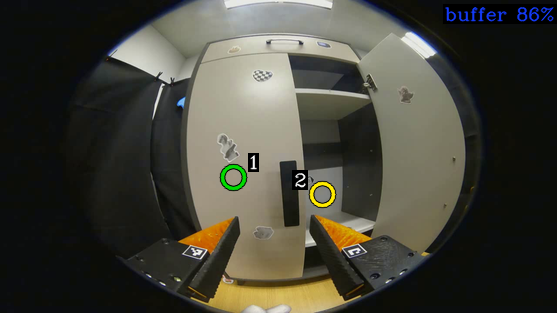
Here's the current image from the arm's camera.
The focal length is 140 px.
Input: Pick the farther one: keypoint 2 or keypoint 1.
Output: Keypoint 2.
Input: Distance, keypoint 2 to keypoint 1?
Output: 17.6 inches.
